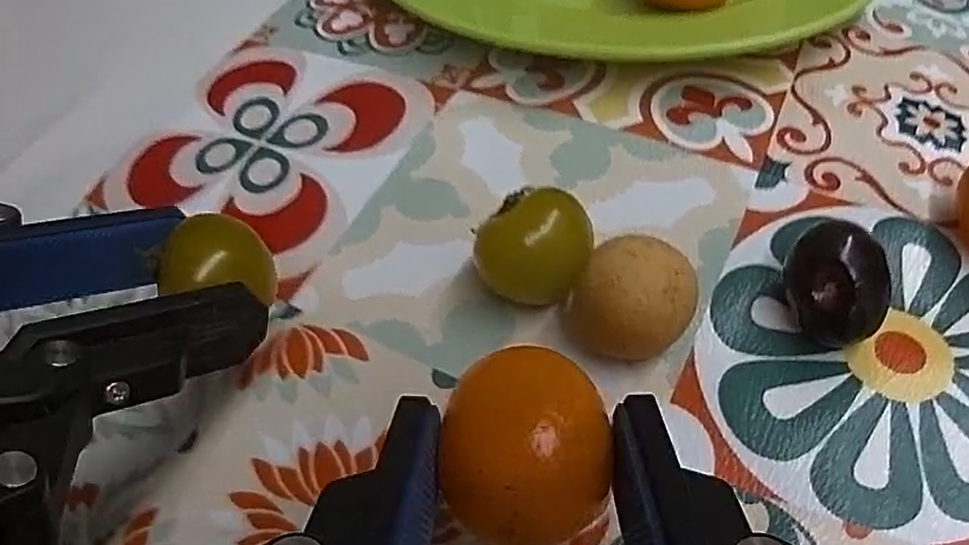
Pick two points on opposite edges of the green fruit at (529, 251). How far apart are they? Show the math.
Physical size ≈ 2.8 cm
Edges: (504, 297), (563, 190)
Size in pixels = sqrt((563 - 504)^2 + (297 - 190)^2) = 122 px
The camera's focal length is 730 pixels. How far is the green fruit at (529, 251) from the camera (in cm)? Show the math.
Distance from the camera = focal length * physical size / size in pixels = 730 * 2.8 / 122 = 16.8 cm
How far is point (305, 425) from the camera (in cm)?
16.0
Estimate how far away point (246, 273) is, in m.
0.15
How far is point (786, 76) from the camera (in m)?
0.23
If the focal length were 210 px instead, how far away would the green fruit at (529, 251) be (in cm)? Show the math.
Distance from the camera = focal length * physical size / size in pixels = 210 * 2.8 / 122 = 4.8 cm
